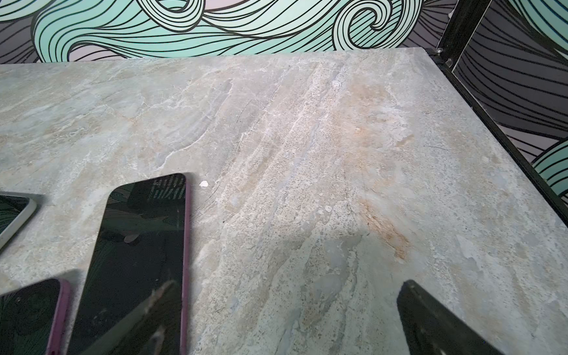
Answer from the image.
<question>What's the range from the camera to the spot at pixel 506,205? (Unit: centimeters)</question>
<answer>19.0 cm</answer>
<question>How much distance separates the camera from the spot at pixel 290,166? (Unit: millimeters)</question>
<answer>227 mm</answer>
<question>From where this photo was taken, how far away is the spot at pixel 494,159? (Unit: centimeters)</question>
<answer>21.9 cm</answer>
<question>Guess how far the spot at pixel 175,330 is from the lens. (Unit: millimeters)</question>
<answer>87 mm</answer>
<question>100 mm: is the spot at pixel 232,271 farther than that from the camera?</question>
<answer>yes</answer>
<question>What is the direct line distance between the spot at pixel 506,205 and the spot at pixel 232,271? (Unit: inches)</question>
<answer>9.4 in</answer>
